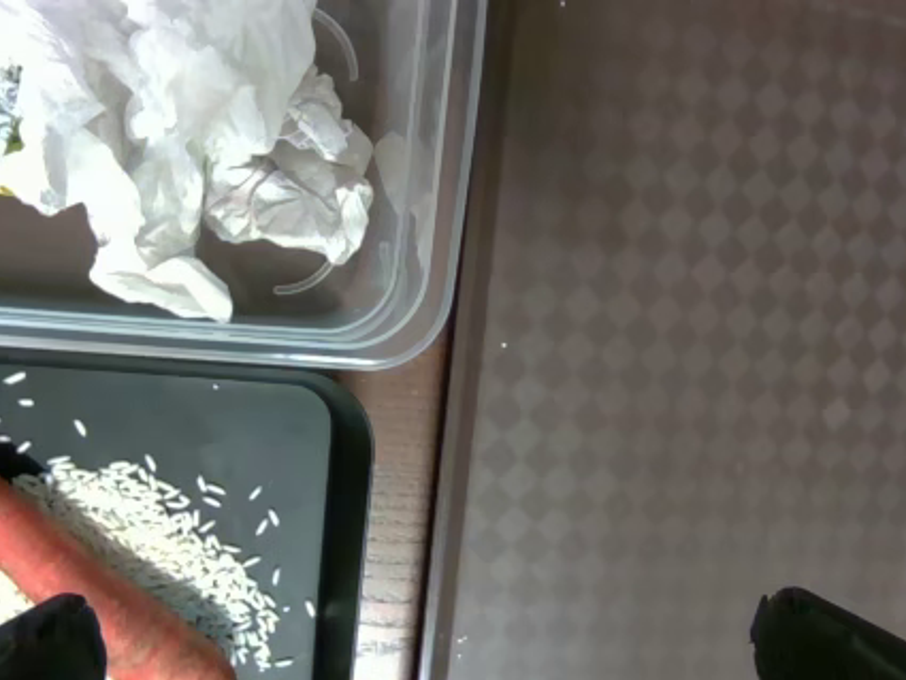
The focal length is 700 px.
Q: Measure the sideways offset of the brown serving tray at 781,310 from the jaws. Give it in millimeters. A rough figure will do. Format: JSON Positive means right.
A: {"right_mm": 149}
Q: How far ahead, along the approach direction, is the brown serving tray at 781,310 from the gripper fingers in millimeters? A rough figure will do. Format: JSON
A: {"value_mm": 201}
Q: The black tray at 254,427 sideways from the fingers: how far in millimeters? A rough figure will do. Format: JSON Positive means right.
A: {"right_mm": -60}
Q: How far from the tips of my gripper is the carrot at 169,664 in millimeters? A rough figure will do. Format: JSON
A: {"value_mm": 164}
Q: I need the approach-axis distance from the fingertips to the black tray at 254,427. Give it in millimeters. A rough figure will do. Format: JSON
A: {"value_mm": 145}
